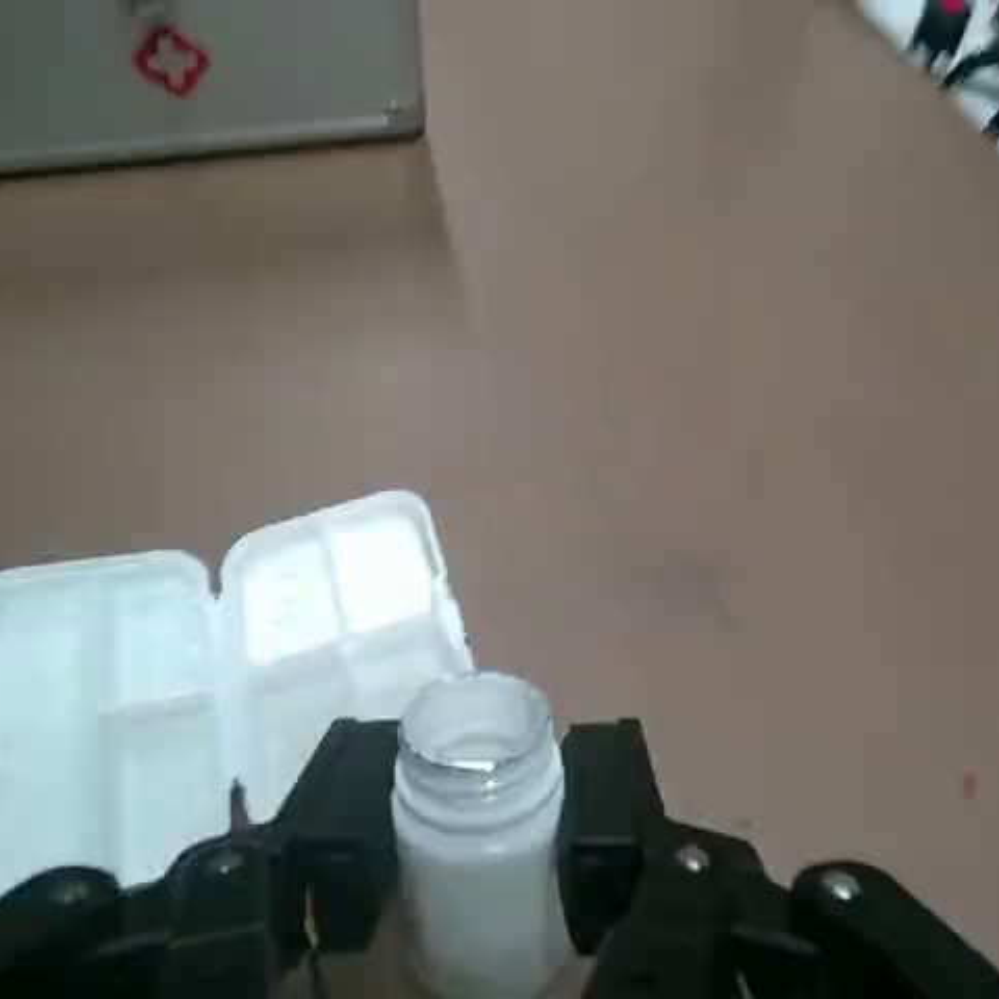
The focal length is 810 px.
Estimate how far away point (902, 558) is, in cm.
31.4
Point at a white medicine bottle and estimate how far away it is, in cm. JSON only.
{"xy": [475, 831], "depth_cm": 11.5}
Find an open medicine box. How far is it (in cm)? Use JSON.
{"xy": [180, 669], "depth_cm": 25.9}
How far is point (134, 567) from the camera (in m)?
0.275
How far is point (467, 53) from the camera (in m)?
0.514
